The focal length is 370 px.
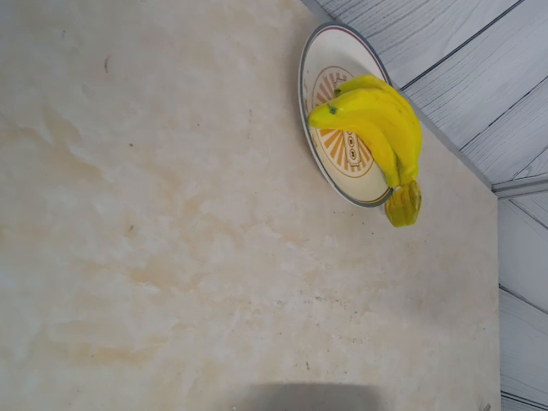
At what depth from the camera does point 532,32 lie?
19.00 inches

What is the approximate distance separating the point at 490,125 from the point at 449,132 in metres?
0.067

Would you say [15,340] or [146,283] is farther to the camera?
[146,283]

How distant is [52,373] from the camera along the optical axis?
0.221 meters

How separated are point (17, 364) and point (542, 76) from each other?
69.5 centimetres

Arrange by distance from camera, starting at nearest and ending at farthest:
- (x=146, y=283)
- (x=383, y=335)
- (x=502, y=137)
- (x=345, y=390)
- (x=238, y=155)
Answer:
(x=146, y=283) < (x=238, y=155) < (x=345, y=390) < (x=383, y=335) < (x=502, y=137)

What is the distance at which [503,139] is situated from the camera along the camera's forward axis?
2.245 ft

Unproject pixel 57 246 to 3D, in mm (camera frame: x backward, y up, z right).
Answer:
(-232, -24, -132)

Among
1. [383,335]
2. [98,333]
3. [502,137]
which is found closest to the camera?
[98,333]

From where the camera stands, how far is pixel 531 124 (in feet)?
2.115

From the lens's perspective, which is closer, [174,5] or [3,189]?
[3,189]

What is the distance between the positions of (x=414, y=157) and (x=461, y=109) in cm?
24.1

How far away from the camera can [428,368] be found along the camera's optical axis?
0.526m

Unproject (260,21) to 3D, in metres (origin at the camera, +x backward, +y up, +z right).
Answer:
(-0.381, 0.171, -0.012)

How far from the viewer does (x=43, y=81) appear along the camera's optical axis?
24.1 cm

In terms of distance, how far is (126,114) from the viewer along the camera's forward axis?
274mm

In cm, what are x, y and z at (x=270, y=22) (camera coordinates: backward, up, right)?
(-39.1, 17.5, -0.2)

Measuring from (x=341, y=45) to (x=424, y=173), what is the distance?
251mm

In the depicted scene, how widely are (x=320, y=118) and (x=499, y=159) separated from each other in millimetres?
558

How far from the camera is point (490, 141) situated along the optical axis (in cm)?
68.9

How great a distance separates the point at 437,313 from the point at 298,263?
324 millimetres

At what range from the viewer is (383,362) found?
0.451 m

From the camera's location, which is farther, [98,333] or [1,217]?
[98,333]
